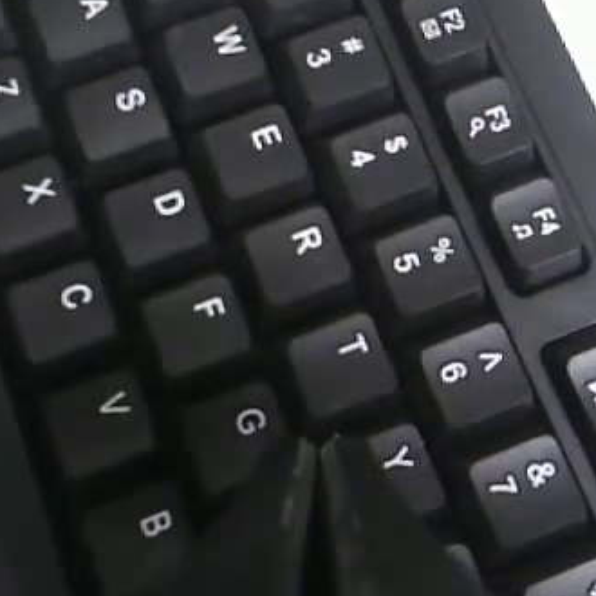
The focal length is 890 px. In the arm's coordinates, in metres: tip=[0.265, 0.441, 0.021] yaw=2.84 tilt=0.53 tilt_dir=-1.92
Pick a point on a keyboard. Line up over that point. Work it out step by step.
Keyboard: pixel (123, 192)
Spot straight below the gripper: (311, 539)
Gap right in the image ~ -0.031 m
Gap up in the image ~ 0.054 m
Image right, in the arm's axes = (cos(yaw), sin(yaw)) = (cos(2.84), sin(2.84)) = (-0.955, 0.297)
Image up, in the arm's axes = (-sin(yaw), cos(yaw)) = (-0.297, -0.955)
Move = gap right * image right + gap up * image up = -0.031 * (-0.955, 0.297) + 0.054 * (-0.297, -0.955) = (0.014, -0.061) m
New position = tip + move = (0.265, 0.441) + (0.014, -0.061) = (0.279, 0.380) m
Distance to move = sqrt(0.014**2 + (-0.061)**2) = 0.063 m
Lined up already (within 0.02 m)? 0.063 >= 0.02, so no
